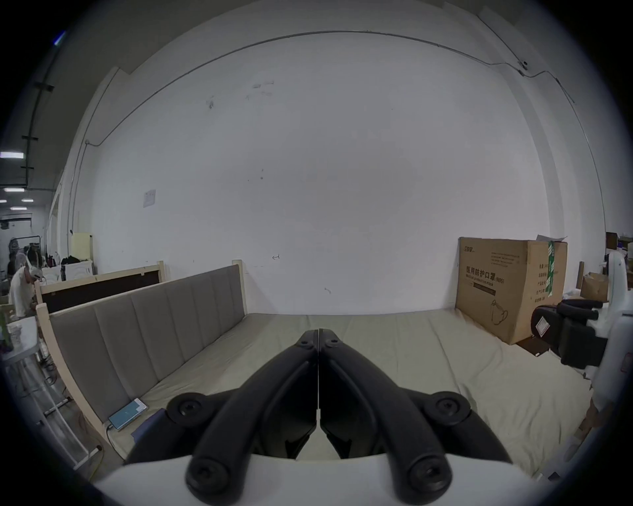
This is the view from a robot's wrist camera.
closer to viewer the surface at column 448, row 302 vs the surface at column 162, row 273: The surface at column 448, row 302.
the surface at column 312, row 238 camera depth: 1.175 m.
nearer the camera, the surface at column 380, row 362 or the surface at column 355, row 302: The surface at column 380, row 362.
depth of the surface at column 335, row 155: 1.116 m.
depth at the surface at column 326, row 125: 1.103 m.
